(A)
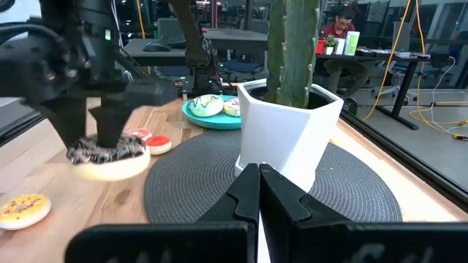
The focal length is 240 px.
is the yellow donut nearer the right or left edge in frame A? left
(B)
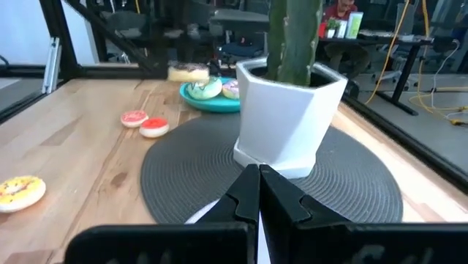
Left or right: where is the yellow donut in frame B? left
